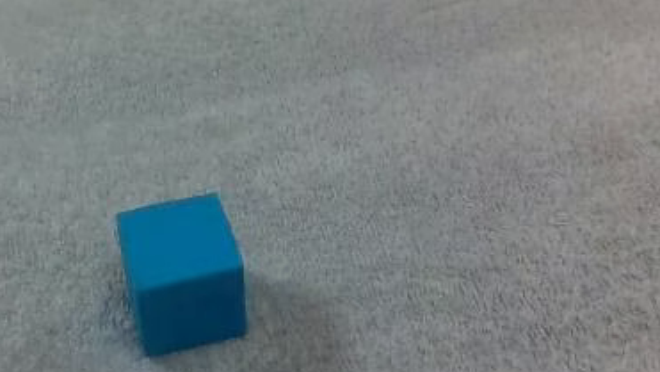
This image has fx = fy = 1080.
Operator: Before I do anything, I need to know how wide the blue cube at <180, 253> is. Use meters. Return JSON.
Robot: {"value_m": 0.038}
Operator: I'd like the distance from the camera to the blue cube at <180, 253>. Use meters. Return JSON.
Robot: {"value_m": 0.364}
